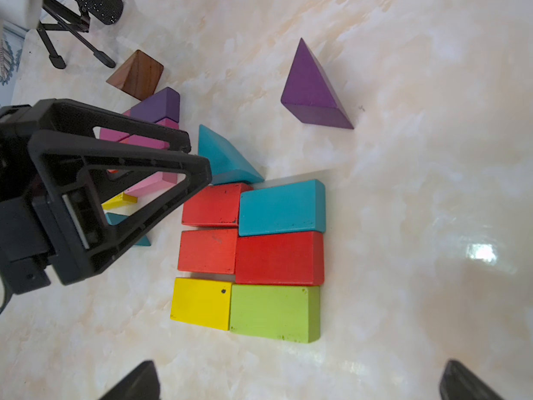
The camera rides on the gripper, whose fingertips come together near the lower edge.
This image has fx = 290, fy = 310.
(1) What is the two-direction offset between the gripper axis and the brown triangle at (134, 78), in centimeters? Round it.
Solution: 17cm to the left, 7cm up
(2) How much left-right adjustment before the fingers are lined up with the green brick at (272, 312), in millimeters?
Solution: 18mm to the left
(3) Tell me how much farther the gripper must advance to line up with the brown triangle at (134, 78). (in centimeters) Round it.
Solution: 26cm
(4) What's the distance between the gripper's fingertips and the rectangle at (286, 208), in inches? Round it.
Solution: 4in
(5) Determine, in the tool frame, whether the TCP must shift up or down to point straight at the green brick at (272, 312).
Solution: down
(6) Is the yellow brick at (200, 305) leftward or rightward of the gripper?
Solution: left
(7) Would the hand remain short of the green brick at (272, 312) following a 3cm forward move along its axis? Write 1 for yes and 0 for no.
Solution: 1
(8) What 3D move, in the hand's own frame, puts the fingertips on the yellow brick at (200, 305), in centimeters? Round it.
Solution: 7cm to the left, 6cm down, 10cm forward
